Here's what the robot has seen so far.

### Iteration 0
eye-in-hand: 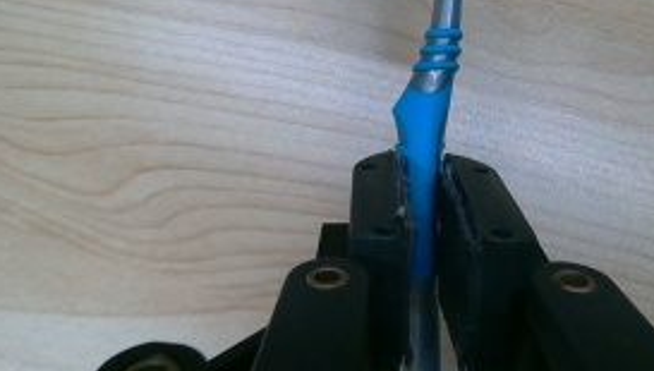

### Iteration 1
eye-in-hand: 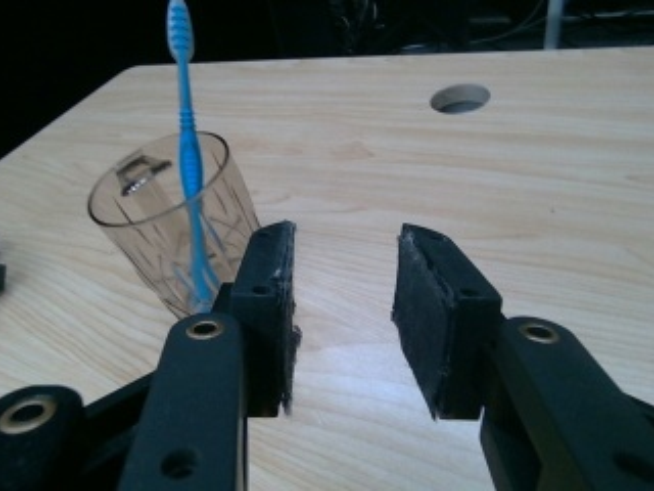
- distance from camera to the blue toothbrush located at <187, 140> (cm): 24.1
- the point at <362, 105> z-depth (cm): 42.6
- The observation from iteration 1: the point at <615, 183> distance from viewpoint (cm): 28.0
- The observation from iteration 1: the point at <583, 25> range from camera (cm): 178.6
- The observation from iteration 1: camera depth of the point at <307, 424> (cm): 21.8
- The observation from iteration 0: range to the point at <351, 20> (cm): 15.0
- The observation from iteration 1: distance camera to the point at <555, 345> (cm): 6.8
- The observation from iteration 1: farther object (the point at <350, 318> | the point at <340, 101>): point at <340, 101>
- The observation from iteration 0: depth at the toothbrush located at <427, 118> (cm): 10.6
